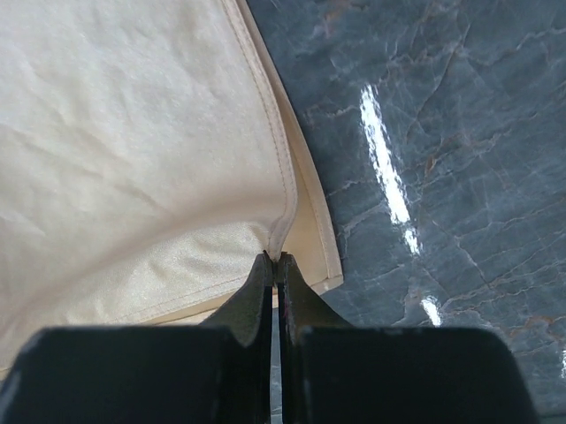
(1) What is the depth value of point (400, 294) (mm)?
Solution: 205 mm
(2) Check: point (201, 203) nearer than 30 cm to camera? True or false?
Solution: True
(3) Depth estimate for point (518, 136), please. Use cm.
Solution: 16.3 cm
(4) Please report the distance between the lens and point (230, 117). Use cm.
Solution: 17.2 cm
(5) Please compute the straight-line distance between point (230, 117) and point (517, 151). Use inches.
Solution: 5.6 in
